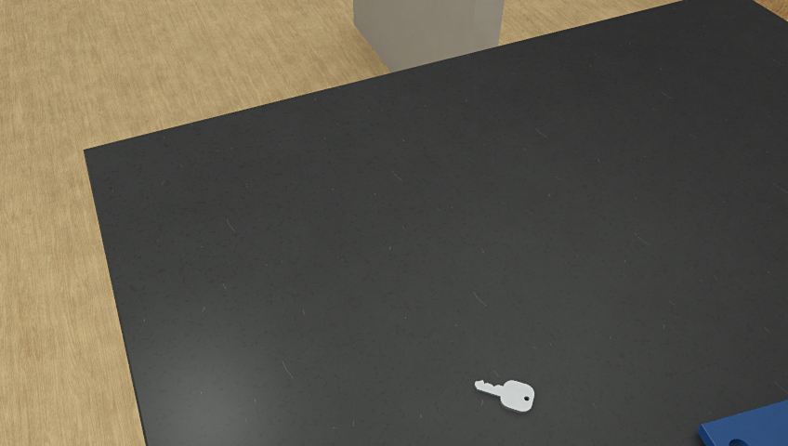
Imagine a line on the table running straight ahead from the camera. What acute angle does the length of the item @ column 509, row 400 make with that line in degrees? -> 71
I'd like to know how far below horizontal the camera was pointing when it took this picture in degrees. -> 46
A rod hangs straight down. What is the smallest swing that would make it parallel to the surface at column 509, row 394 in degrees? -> 90
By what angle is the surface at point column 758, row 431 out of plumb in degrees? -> 90
